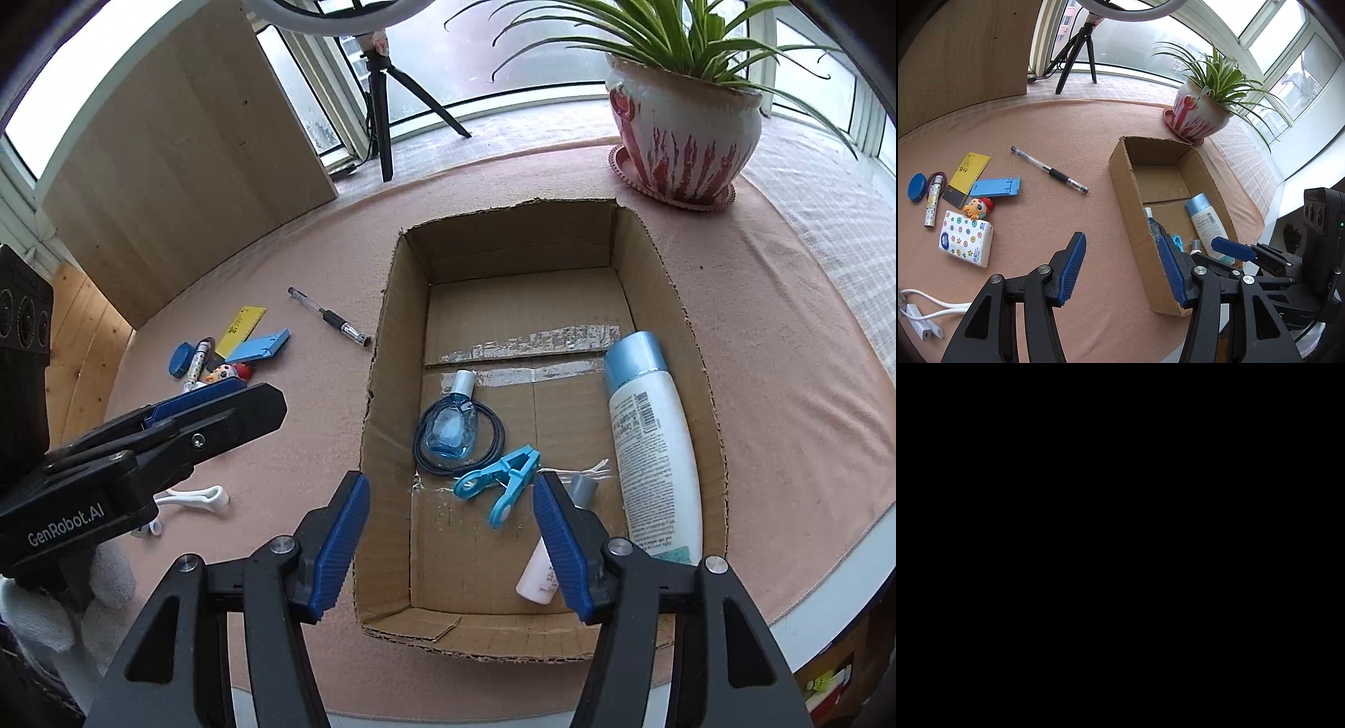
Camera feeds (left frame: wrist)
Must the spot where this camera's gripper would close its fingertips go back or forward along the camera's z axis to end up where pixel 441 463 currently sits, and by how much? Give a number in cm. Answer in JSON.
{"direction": "forward", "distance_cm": 8.3}

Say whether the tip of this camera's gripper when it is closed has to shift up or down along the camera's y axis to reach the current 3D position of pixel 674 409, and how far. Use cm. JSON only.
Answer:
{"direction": "up", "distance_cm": 2.6}

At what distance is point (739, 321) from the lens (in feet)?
0.647

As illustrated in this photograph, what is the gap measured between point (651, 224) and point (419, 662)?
1.299 feet

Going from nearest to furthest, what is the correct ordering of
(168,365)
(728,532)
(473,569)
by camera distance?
(728,532) → (473,569) → (168,365)

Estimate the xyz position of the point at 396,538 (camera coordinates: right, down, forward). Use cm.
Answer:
(-3.0, 8.4, 18.1)

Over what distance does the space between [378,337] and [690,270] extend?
25.6cm

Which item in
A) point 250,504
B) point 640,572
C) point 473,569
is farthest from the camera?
point 250,504

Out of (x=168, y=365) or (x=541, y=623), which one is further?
(x=168, y=365)

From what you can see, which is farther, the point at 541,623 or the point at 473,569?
the point at 473,569

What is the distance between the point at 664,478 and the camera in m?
0.136

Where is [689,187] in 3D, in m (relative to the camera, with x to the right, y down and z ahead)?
(0.228, -0.192, 0.228)

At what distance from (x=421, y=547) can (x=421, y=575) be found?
0.018 metres

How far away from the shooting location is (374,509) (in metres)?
0.165

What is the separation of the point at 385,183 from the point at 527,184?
202 mm

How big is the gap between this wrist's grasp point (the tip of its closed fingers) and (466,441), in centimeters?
8.4

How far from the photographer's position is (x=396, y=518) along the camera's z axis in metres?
0.185

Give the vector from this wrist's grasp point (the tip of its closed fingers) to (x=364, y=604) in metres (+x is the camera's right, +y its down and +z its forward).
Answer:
(-0.042, 0.065, 0.007)

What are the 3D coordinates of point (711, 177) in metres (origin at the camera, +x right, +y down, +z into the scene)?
(0.239, -0.193, 0.202)

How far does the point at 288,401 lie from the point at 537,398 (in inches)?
8.18

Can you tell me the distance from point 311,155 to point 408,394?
389 millimetres

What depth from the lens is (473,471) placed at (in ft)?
0.626

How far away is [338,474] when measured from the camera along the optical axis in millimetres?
238

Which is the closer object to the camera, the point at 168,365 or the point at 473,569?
the point at 473,569

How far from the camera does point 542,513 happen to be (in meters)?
0.103

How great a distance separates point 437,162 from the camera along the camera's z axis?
0.396 m

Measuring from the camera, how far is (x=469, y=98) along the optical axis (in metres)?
0.432
